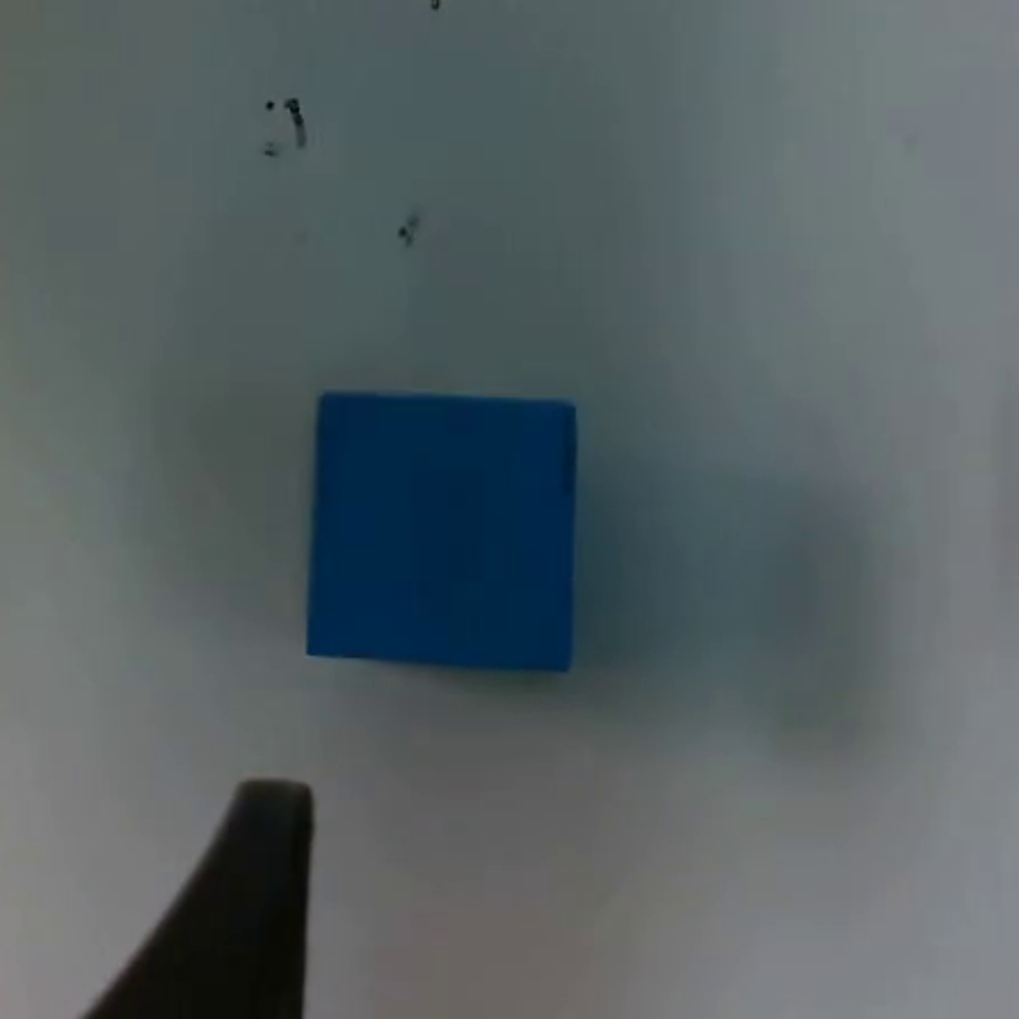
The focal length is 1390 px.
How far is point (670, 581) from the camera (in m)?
0.30
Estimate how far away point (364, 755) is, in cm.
30.6
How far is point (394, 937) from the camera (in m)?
0.30
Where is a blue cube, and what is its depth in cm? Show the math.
Position in the image: (446, 531)
Edges: (438, 666), (449, 396)
Size in the image = √((449 − 438)² + (666 − 396)²) = 270 px
True size ≈ 5.1 cm
Depth = focal length × true size ÷ size in the image = 1390 × 5.1 ÷ 270 = 26.3 cm
